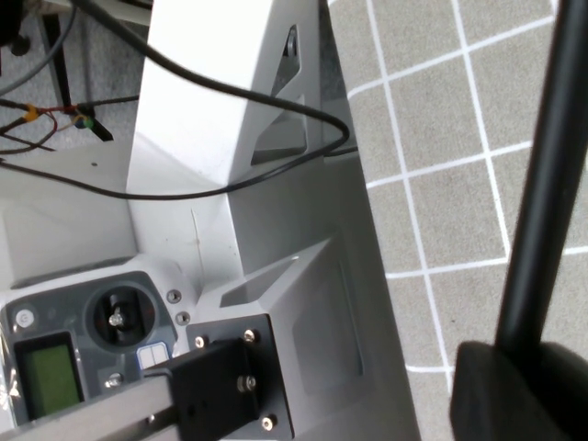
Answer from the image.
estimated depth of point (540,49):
22.9 centimetres.
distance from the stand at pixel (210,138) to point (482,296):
25.4 centimetres.
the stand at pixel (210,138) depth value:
42.8 centimetres.
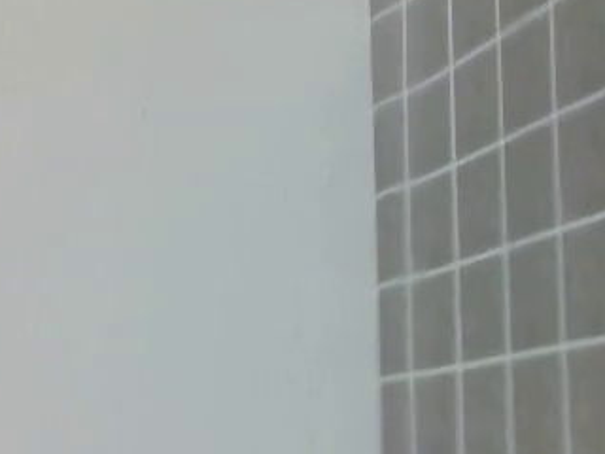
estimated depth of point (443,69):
46.8 centimetres.
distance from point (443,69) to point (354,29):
6.6 centimetres.
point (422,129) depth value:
47.5 centimetres.
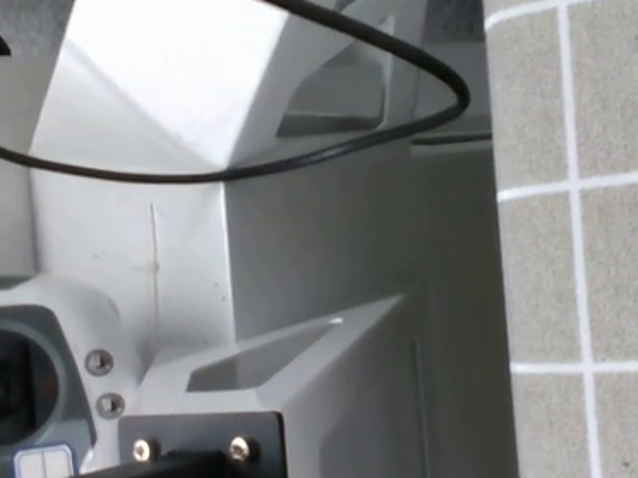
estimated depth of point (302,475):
31.5 centimetres.
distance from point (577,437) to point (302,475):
9.2 centimetres.
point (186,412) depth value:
32.7 centimetres.
